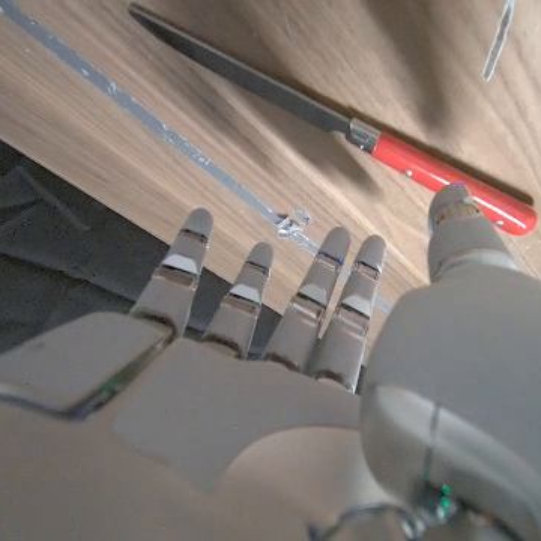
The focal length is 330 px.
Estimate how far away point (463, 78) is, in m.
0.123
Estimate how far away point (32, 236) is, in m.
0.397
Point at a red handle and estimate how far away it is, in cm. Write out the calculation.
Location: (511, 215)
Edge pixels: (374, 146), (534, 227)
Size in pixels = sqrt((534 - 374)**2 + (227 - 146)**2) = 179 px
True size ~ 8.4 cm
Depth = focal length * true size / size in pixels = 330 * 8.4 / 179 = 15.5 cm
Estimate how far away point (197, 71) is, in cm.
17.0
